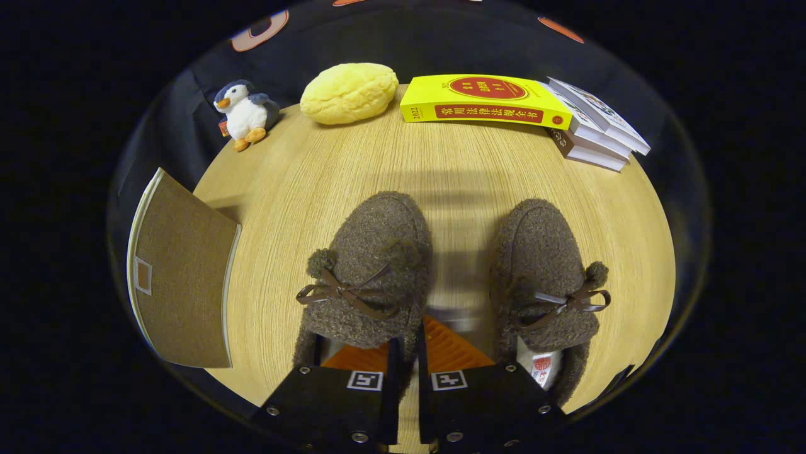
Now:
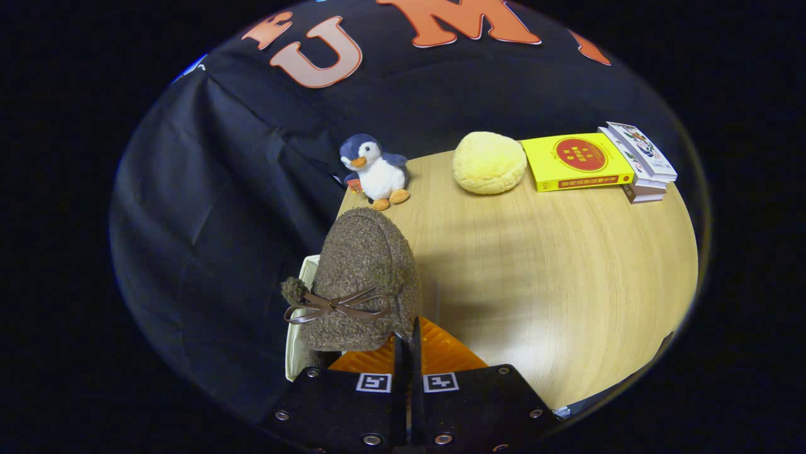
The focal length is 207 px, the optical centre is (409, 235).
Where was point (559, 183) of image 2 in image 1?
[437, 109]
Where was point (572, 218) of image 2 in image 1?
[445, 152]
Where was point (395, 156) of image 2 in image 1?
[258, 95]
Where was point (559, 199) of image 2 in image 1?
[436, 133]
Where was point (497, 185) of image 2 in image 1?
[339, 108]
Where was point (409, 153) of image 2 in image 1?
hidden
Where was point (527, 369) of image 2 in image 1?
hidden
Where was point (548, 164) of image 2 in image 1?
[430, 91]
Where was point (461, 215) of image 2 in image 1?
[295, 151]
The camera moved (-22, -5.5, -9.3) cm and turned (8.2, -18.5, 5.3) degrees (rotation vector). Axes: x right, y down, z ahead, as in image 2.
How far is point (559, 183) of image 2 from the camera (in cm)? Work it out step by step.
In image 1: (437, 109)
Lens distortion: too large to triangulate
Estimated depth ~ 35.0 cm
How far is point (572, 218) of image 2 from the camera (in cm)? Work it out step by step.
In image 1: (445, 152)
Lens distortion: too large to triangulate
Estimated depth ~ 32.7 cm
